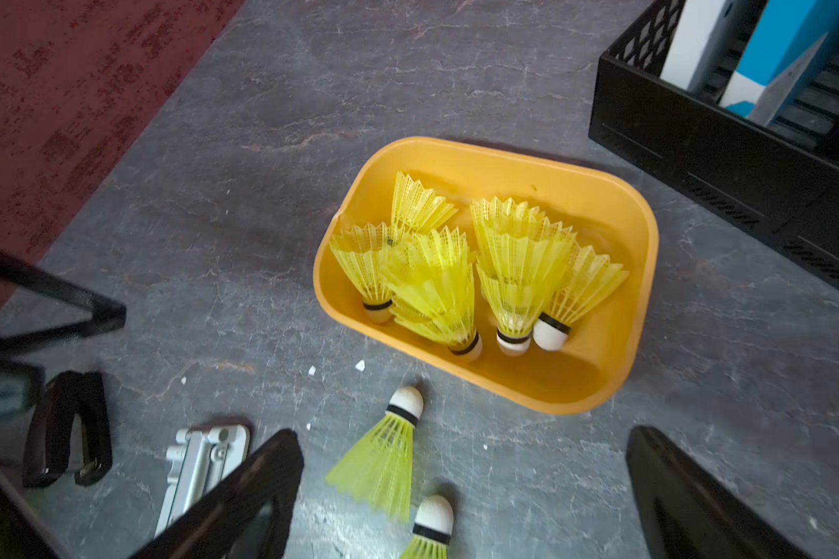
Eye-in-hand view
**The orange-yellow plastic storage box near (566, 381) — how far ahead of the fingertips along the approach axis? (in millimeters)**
133 mm or so.

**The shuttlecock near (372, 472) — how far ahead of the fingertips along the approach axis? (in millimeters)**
84 mm or so.

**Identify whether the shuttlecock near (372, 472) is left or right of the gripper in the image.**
Hmm, left.

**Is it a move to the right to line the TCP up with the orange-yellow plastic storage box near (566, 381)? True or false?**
True.

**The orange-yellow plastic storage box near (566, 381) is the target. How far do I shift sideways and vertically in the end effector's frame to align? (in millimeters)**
You'd move 78 mm to the right and 110 mm down.

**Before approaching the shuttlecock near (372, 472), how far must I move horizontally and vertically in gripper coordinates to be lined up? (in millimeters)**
Aligning the claw with the shuttlecock near (372, 472) in the gripper frame takes 63 mm to the left and 140 mm down.

